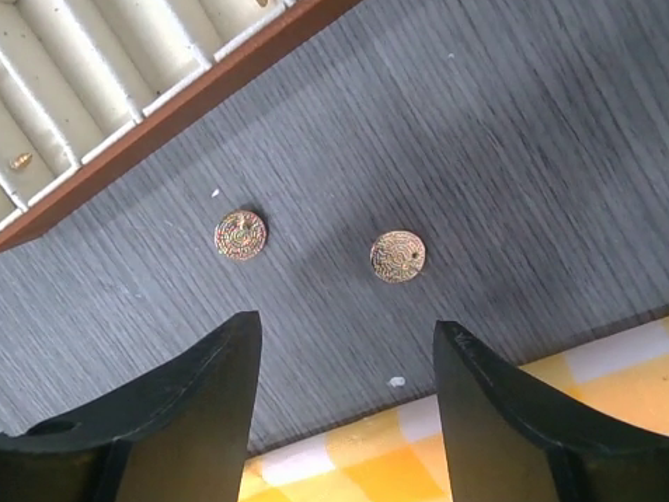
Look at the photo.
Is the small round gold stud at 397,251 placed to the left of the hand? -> no
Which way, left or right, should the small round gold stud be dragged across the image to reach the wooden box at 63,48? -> left
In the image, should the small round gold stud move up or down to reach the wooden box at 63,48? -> up
